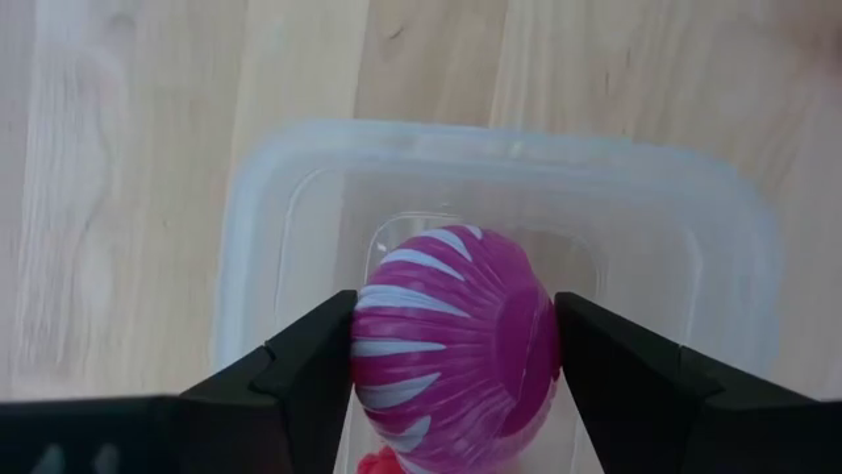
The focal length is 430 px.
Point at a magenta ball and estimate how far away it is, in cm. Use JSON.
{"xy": [454, 349], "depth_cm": 8.3}
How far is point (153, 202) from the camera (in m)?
0.170
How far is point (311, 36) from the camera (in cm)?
15.3
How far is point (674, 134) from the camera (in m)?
0.133
